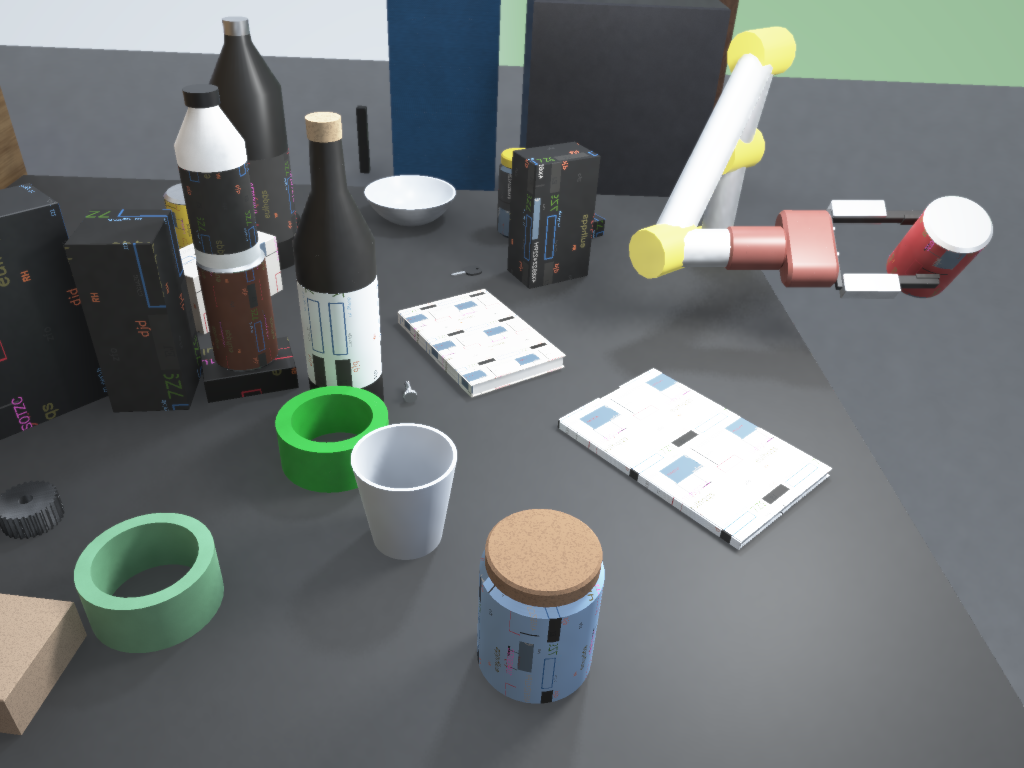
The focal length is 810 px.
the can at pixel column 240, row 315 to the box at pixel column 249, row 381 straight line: 79 mm
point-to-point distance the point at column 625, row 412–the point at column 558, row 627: 363 mm
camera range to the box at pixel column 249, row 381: 853 mm
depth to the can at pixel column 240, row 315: 809 mm
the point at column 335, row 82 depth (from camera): 4524 mm
